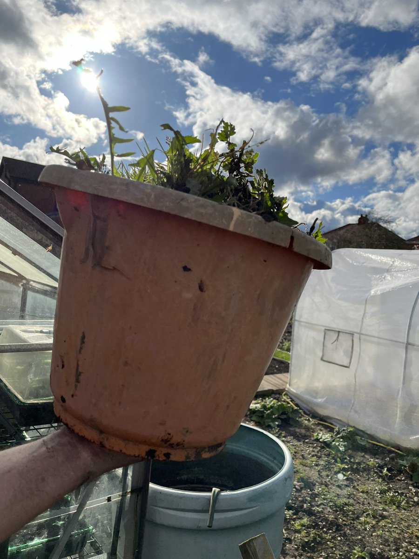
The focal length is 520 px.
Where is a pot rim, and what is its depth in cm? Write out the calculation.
Location: (187, 209)
Edges: (44, 167), (330, 252)
Span in the image = √((330 - 44)² + (252 - 167)²) = 298 px
Actual span ≈ 30.4 cm
Depth = focal length × actual span / span in the image = 520 × 30.4 / 298 = 53.0 cm
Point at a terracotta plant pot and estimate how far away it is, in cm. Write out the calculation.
Location: (167, 313)
Edges: (153, 456), (178, 192)
Span in the image = √((178 - 153)² + (456 - 192)²) = 265 px
Actual span ≈ 28.4 cm
Depth = focal length × actual span / span in the image = 520 × 28.4 / 265 = 55.7 cm
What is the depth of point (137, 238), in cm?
54.5
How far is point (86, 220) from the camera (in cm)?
55.9
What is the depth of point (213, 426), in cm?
58.5
